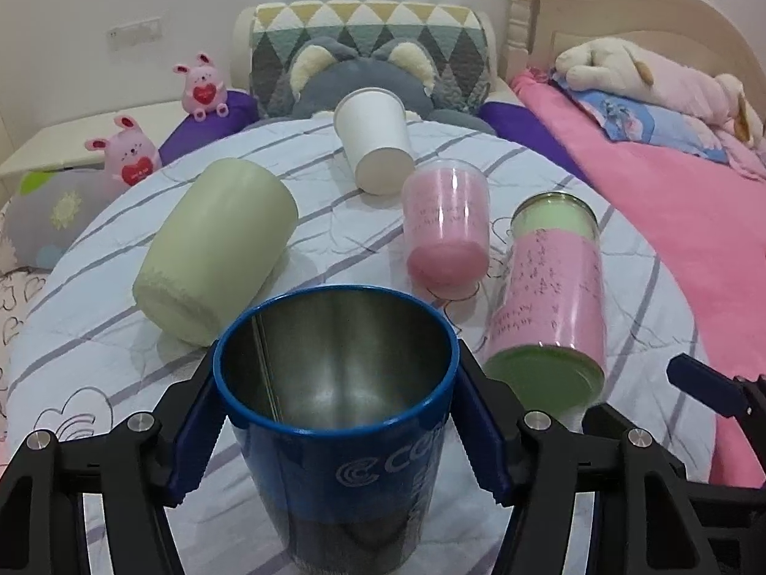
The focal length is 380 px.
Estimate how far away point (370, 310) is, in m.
0.119
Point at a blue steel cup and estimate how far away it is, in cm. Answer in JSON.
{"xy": [335, 380], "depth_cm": 12.6}
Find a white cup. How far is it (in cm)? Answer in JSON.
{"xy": [369, 117], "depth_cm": 31.3}
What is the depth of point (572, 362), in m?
0.134
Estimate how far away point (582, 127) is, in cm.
76.6
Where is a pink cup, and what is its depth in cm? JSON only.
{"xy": [447, 197], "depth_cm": 22.7}
